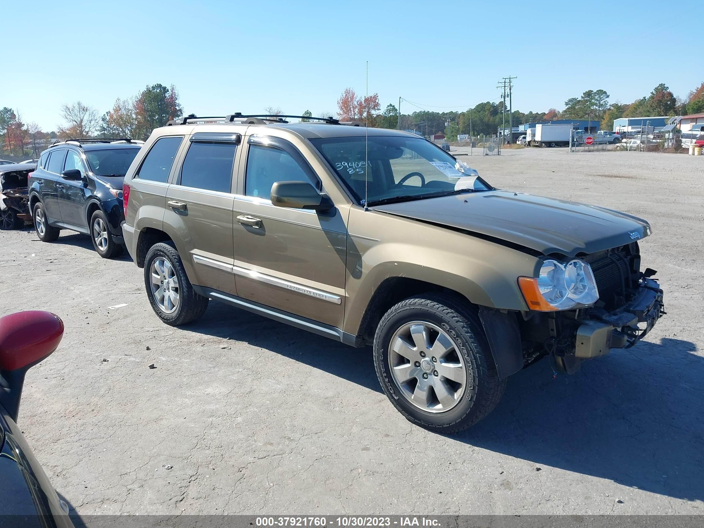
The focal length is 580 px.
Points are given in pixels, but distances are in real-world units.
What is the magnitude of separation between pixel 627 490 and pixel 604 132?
243 feet

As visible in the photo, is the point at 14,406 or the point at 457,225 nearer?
the point at 14,406

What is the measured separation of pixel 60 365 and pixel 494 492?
3.88 m

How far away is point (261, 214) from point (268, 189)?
0.23m

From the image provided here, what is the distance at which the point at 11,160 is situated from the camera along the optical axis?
36.6 meters

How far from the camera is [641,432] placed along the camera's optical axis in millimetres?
3738

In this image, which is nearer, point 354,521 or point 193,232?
point 354,521

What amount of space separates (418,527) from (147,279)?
13.7ft

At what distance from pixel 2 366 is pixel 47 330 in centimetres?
18

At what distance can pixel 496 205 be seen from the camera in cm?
424

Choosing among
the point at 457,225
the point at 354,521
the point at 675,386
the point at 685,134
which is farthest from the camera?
the point at 685,134

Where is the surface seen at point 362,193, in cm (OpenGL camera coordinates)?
(8, 53, -428)

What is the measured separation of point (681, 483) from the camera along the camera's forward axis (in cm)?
321

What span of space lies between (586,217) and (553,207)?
11.8 inches

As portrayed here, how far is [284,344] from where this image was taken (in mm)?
5431

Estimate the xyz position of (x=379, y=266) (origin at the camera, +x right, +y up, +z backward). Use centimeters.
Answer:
(18, -2, -386)

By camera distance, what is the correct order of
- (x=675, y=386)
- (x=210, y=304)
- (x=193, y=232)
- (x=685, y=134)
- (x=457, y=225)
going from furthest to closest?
(x=685, y=134) > (x=210, y=304) > (x=193, y=232) > (x=675, y=386) > (x=457, y=225)

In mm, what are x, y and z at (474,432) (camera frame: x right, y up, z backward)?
(810, -1114, -3820)

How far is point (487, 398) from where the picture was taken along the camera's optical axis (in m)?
3.50

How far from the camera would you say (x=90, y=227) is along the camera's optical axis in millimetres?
10055

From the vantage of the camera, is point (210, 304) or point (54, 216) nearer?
point (210, 304)

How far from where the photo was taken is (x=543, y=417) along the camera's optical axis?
3.97 meters

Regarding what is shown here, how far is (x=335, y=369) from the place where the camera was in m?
4.84
